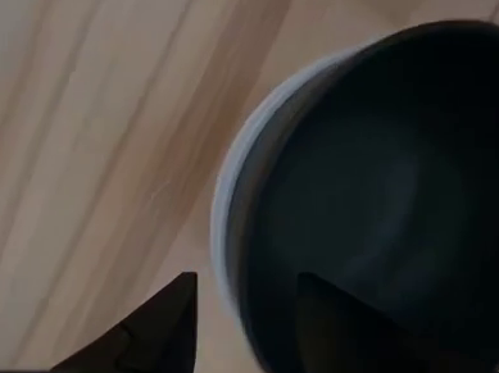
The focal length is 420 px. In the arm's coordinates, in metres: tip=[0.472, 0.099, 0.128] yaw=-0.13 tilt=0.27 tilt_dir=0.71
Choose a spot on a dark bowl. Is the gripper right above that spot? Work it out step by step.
Dark bowl: at (422, 195)
Spot straight below the gripper: (193, 224)
Offset right in the image: about 0.112 m
Offset up in the image: about 0.019 m
Image right, in the arm's axes = (cos(yaw), sin(yaw)) = (cos(-0.13), sin(-0.13)) = (0.992, -0.130)
Image up, in the arm's axes = (-sin(yaw), cos(yaw)) = (0.130, 0.992)
Move = offset right * image right + offset up * image up = 0.112 * (0.992, -0.130) + 0.019 * (0.130, 0.992) = (0.114, 0.004) m
Goal = tip + move = (0.472, 0.099) + (0.114, 0.004) = (0.586, 0.103) m
Distance to move = sqrt(0.114^2 + 0.004^2) = 0.114 m
Lined up (within 0.02 m)? 0.114 >= 0.02, so no
